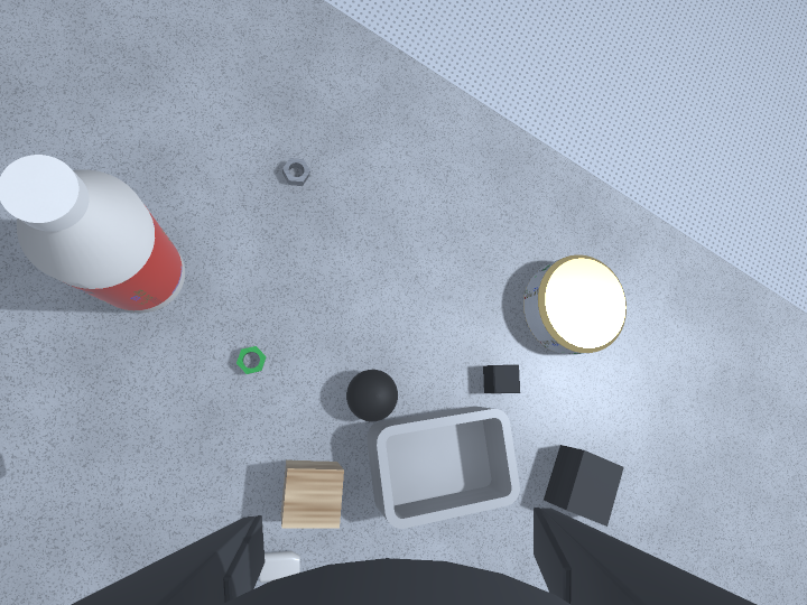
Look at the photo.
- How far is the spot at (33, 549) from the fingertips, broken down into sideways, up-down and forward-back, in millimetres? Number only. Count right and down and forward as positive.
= -247, 134, 207
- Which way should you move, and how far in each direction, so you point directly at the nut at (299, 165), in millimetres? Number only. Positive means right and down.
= -82, -134
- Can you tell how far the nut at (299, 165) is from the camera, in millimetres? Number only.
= 427
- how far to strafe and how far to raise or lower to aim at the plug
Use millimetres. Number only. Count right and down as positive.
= -87, 161
